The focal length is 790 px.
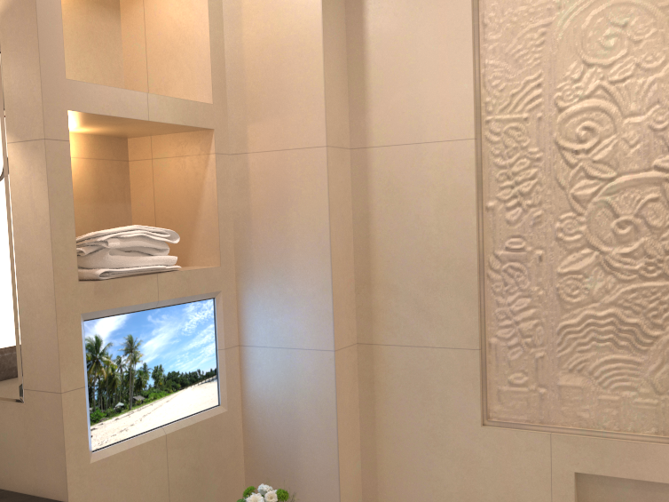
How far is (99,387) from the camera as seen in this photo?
213cm

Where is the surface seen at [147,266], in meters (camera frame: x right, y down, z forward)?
(-0.54, 0.05, 2.28)

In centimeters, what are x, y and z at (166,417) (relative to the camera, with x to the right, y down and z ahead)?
(-51, 50, 237)

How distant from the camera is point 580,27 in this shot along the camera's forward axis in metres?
2.23

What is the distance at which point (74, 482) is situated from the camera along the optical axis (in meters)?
2.03

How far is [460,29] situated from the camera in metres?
2.38

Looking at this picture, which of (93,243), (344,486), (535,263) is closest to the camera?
(93,243)

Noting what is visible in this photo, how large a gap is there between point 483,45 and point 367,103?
402 mm

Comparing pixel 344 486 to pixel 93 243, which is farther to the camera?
pixel 344 486

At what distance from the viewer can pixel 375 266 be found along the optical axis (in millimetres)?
2557

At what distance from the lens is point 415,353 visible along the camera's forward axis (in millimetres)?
2503

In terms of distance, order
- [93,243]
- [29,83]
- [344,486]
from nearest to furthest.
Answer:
[29,83] → [93,243] → [344,486]

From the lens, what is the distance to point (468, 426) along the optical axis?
7.96 feet

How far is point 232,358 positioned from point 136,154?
778 millimetres

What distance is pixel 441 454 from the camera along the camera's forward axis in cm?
248

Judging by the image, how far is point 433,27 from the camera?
2.42 meters

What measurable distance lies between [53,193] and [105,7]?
951 mm

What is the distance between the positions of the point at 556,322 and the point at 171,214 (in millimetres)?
1300

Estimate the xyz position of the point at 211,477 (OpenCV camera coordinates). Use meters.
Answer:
(-0.40, 0.73, 2.52)

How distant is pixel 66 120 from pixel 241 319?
2.99ft

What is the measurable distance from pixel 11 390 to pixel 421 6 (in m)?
1.62

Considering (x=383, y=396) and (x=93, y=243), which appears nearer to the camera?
(x=93, y=243)
